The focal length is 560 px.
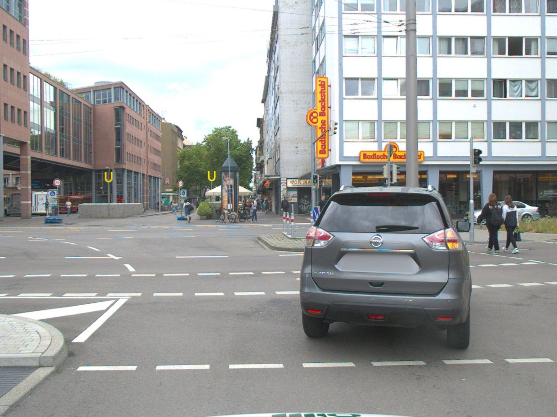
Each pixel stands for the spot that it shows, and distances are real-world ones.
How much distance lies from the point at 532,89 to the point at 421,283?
1530 inches

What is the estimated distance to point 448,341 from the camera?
528 centimetres

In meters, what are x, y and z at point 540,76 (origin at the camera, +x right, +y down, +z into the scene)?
(18.41, -8.82, 39.21)

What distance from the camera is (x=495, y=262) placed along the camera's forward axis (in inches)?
562

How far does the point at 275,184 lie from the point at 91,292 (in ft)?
157

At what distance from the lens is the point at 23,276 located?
38.1ft

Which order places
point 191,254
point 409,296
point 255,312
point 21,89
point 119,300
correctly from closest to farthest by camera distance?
1. point 409,296
2. point 255,312
3. point 119,300
4. point 191,254
5. point 21,89

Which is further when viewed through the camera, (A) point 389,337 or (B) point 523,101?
(B) point 523,101

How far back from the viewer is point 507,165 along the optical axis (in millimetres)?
39700

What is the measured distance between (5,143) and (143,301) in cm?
4887

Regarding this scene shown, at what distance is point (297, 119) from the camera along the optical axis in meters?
52.8

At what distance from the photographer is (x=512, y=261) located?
14.5 meters

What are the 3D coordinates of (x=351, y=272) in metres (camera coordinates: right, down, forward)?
(0.71, 0.59, 5.46)

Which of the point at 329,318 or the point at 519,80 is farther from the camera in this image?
the point at 519,80

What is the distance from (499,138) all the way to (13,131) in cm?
4006

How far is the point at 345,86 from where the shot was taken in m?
38.8

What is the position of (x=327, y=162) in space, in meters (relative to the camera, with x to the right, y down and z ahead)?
(3.72, -3.38, 43.00)

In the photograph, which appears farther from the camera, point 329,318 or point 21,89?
point 21,89

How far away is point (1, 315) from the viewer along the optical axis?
24.8ft

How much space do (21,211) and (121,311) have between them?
49710 millimetres

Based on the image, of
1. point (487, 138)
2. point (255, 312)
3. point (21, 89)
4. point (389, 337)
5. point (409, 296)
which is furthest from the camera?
point (21, 89)

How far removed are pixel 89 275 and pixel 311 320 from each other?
7545 mm

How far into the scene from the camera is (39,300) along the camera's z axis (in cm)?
868
